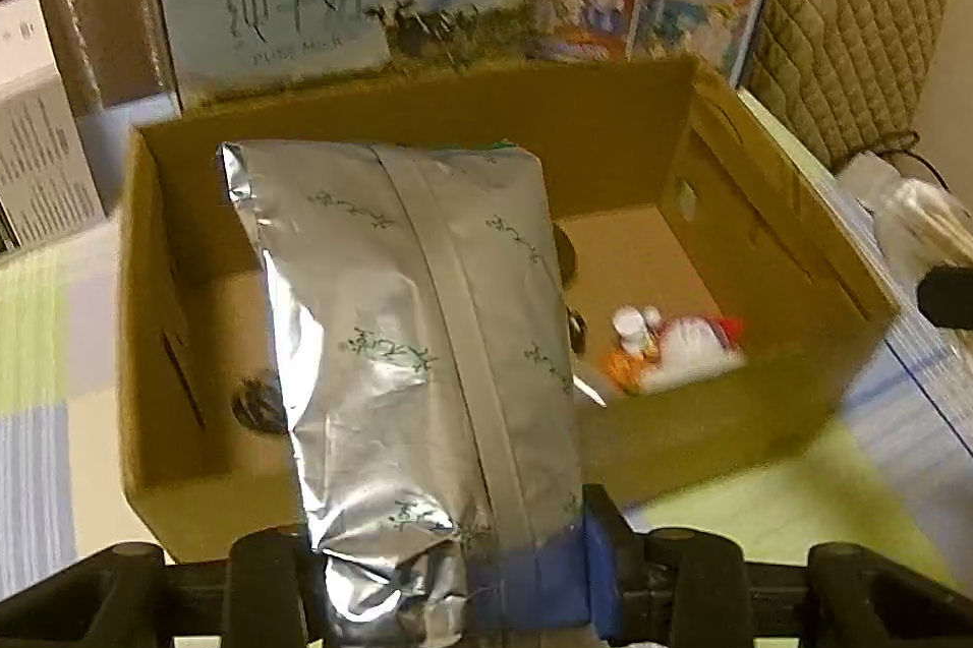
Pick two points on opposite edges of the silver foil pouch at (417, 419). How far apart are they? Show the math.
Physical size ≈ 4.7 cm
Edge pixels: (290, 440), (571, 396)
Size in the image = √((571 − 290)² + (440 − 396)²) = 284 px
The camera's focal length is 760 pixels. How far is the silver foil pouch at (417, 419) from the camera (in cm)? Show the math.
Distance = focal length × physical size / size in the image = 760 × 4.7 / 284 = 12.6 cm
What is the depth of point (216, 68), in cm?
44.7
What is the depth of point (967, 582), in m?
0.354
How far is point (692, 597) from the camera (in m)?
0.084
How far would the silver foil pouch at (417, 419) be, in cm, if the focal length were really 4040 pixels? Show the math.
Distance = focal length × physical size / size in the image = 4040 × 4.7 / 284 = 66.9 cm
